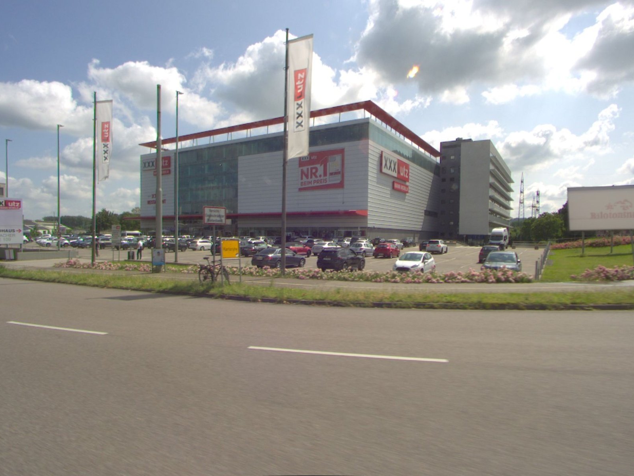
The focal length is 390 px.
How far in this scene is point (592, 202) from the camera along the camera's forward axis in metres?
43.5

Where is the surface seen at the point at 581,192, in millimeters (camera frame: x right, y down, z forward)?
(29350, -4887, 43953)

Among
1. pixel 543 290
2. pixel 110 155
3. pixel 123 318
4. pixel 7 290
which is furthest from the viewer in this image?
pixel 110 155

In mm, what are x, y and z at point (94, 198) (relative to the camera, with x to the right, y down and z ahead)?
(-14828, -2540, 25707)

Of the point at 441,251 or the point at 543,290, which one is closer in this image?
the point at 543,290

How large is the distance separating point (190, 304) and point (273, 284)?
3.41 metres

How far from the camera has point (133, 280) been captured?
15.8m

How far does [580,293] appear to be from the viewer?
32.0ft

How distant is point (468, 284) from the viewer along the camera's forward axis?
13.3 metres

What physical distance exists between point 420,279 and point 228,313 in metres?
8.02

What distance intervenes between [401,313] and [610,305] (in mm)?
4792

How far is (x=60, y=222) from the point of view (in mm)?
41482

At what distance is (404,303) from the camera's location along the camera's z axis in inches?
394

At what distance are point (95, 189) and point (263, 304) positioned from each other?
68.9 feet

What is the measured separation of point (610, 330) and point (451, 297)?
349cm

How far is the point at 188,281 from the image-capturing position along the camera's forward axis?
1473cm

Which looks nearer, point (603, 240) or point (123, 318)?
point (123, 318)

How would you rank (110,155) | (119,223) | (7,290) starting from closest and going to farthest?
(7,290), (110,155), (119,223)

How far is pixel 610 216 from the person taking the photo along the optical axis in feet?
140

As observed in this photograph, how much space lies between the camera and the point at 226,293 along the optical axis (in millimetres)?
12339

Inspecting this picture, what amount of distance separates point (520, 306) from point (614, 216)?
42.9 metres

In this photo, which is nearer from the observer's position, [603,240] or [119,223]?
[119,223]

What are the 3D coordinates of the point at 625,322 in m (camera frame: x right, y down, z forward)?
(5.81, 1.53, 7.44)
